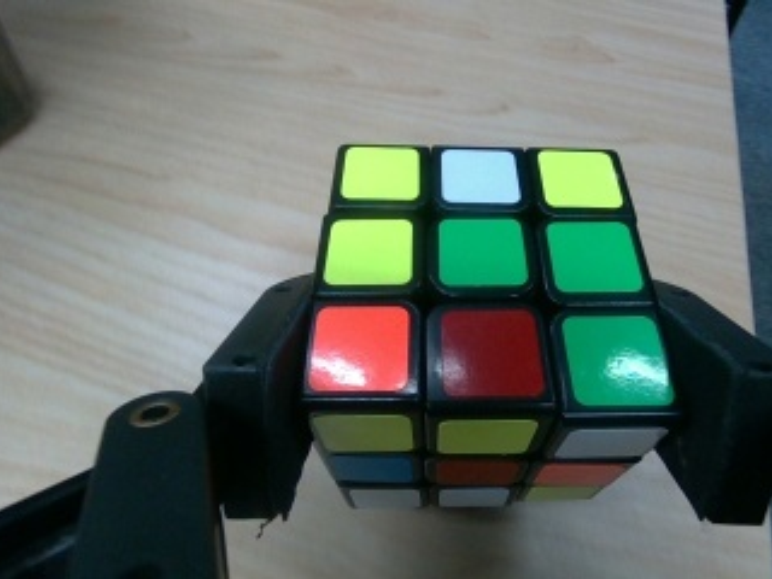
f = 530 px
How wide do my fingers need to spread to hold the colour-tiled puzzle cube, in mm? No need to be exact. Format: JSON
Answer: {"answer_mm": 49}
